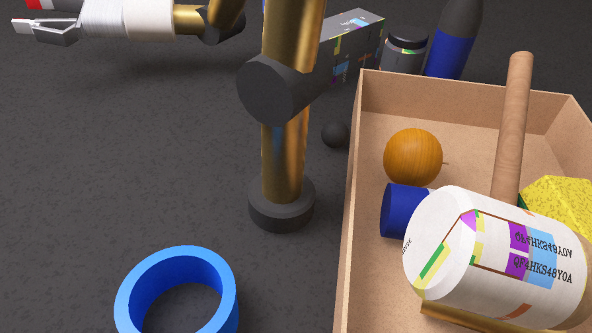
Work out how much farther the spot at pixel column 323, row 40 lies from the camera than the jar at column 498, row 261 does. 33 cm
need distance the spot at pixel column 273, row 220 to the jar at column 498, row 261 22 cm
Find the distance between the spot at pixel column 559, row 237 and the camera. 26 cm
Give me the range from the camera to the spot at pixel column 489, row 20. 92 cm
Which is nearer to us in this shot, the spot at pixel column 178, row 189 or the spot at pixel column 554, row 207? the spot at pixel column 554, row 207
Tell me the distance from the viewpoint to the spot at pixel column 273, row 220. 40 cm
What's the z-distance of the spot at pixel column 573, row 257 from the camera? 25 cm
